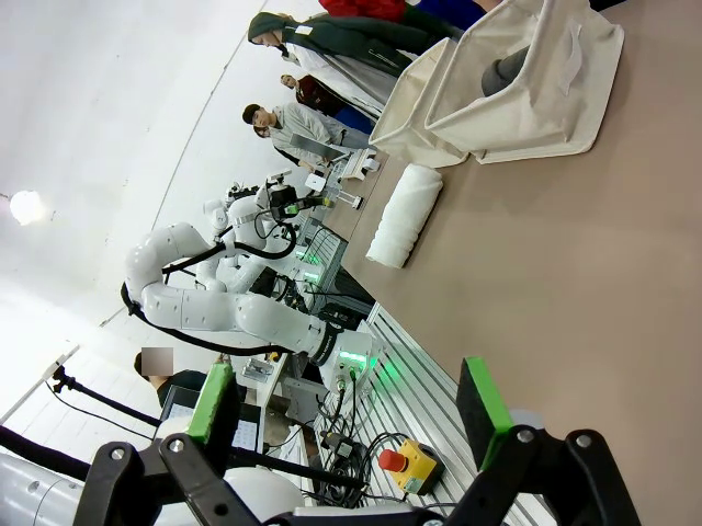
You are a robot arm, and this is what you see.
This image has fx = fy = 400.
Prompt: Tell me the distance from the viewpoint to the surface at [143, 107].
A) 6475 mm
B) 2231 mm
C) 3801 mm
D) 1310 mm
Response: C

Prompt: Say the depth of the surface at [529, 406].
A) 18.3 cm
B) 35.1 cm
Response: B

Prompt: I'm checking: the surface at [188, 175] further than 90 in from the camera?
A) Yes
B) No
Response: A

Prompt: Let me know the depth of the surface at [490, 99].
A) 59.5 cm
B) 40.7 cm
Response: B

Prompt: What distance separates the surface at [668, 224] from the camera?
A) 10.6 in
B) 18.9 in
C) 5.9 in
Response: A

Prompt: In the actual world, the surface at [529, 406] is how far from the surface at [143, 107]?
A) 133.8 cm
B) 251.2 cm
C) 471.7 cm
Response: C

